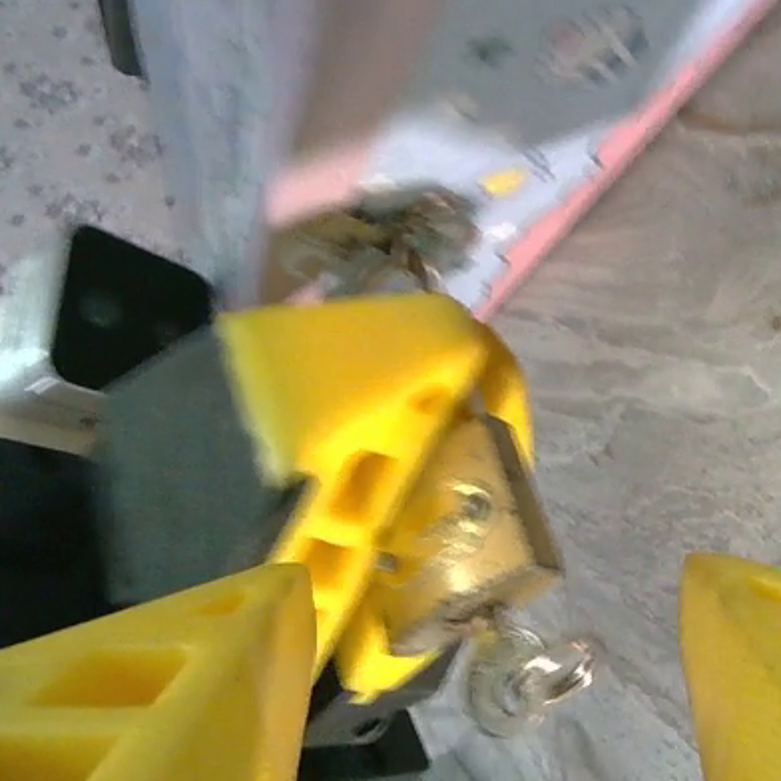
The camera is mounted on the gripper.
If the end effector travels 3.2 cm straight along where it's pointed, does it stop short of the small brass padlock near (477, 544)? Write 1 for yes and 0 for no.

0

